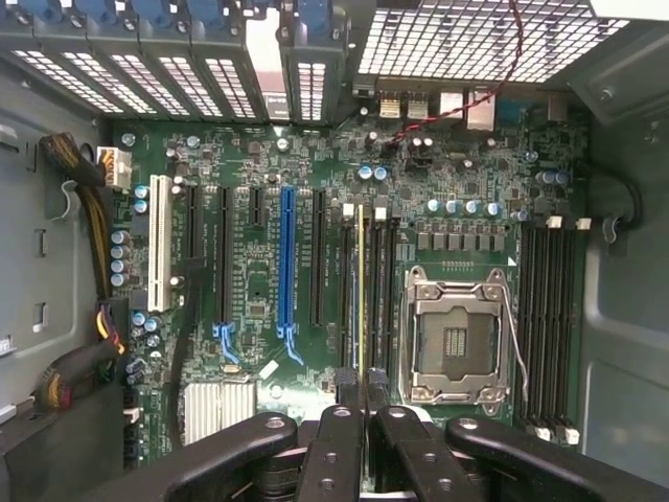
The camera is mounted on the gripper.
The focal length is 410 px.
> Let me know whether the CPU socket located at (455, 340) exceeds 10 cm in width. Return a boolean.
false
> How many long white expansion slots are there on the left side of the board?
Just one.
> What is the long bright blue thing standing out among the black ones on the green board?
It is an expansion card slot.
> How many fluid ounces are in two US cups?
Two US cups hold 16 US fluid ounces.
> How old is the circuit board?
The photo doesn't show how old the board is, so I can't tell.
